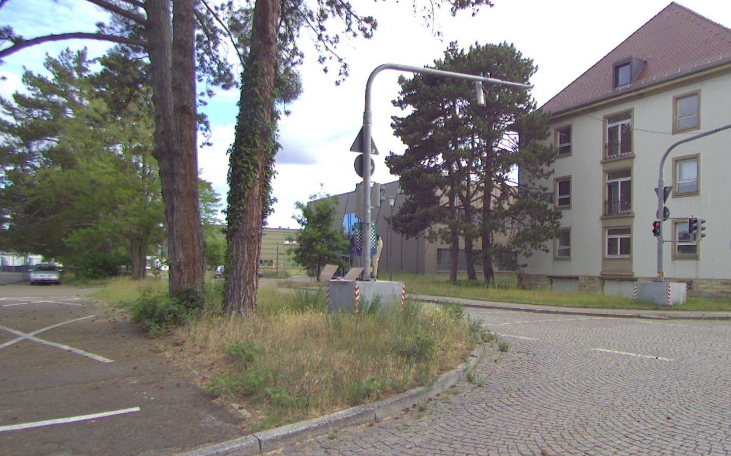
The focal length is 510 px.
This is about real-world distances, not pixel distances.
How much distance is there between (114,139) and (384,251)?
1057 inches

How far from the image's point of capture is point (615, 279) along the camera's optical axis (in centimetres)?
3208

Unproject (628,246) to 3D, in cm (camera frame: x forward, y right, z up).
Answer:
(3103, 1626, -109)

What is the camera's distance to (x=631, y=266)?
30.8 meters

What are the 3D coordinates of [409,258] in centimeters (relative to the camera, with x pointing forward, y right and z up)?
(5087, 448, -293)

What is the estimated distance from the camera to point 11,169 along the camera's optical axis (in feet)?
124

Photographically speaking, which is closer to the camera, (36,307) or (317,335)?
(317,335)

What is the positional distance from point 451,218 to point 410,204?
15.7 feet

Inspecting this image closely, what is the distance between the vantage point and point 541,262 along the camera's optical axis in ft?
121

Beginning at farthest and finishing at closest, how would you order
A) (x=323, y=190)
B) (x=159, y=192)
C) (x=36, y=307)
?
(x=323, y=190) → (x=36, y=307) → (x=159, y=192)

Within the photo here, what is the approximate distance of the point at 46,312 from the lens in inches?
492

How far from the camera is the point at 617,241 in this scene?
105ft

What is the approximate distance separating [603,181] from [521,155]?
6.54 m

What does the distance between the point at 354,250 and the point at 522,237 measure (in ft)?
69.0

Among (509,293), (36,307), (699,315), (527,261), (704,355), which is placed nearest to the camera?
(704,355)

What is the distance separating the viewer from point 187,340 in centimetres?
822

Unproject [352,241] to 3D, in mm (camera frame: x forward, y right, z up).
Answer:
(12926, -318, -343)

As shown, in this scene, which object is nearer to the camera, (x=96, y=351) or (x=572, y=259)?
(x=96, y=351)

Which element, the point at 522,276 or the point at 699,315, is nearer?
the point at 699,315

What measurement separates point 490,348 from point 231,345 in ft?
15.2

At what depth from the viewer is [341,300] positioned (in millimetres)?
12326

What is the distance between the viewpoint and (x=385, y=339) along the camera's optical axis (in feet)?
26.9

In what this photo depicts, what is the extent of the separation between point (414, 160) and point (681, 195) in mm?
15844
